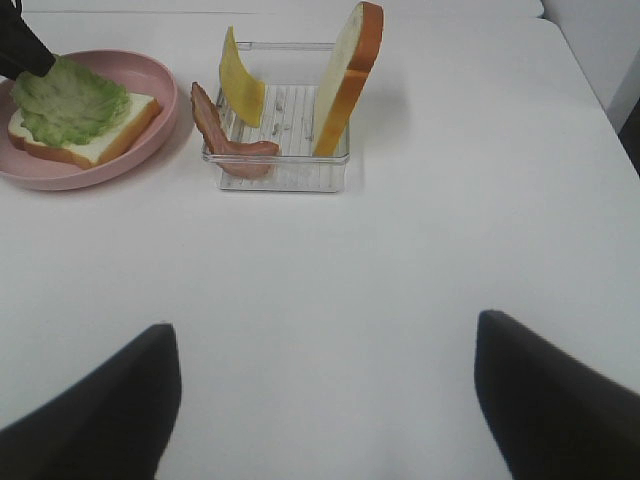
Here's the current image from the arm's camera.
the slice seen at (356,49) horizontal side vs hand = right
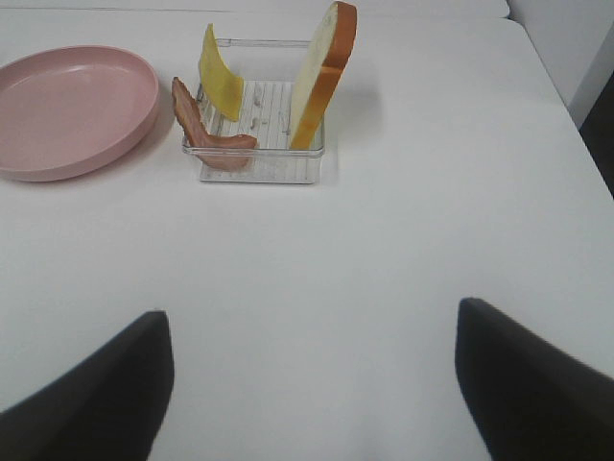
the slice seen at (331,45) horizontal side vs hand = right
